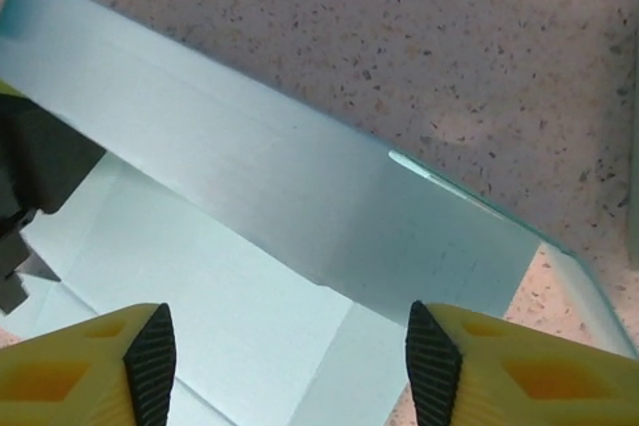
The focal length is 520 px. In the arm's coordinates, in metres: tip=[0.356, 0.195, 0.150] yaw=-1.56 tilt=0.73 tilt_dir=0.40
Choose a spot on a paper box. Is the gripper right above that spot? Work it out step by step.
Paper box: pixel (290, 236)
Going straight down, the gripper lands at: (341, 304)
Error right in the picture: about -0.012 m
Error up in the picture: about 0.017 m
Picture right, in the arm's axes = (cos(yaw), sin(yaw)) = (cos(-1.56), sin(-1.56)) = (0.011, -1.000)
Picture up, in the arm's axes = (-sin(yaw), cos(yaw)) = (1.000, 0.011)
Move = error right * picture right + error up * picture up = -0.012 * (0.011, -1.000) + 0.017 * (1.000, 0.011) = (0.017, 0.012) m
Goal = tip + move = (0.356, 0.195) + (0.017, 0.012) = (0.373, 0.207) m
Length of the move = sqrt(0.017^2 + 0.012^2) = 0.021 m
Lined up (within 0.02 m)? 0.021 >= 0.02, so no
